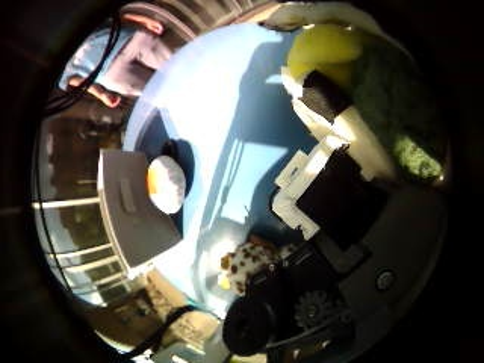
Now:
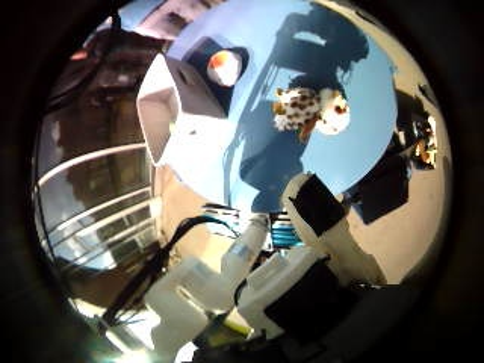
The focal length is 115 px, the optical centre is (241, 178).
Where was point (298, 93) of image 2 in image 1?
[247, 275]
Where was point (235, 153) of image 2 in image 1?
[198, 271]
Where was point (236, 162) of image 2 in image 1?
[202, 278]
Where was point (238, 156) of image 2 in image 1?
[202, 275]
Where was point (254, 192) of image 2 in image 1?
[225, 301]
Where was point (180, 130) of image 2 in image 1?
[138, 271]
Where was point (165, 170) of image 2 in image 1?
hidden
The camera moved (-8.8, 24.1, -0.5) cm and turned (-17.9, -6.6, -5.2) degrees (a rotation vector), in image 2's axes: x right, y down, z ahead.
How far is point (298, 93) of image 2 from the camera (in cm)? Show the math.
In image 1: (247, 275)
Lens distortion: too large to triangulate
Depth ~ 16.2 cm
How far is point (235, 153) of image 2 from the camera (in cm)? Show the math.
In image 1: (198, 271)
Lens distortion: too large to triangulate
Depth ~ 34.8 cm
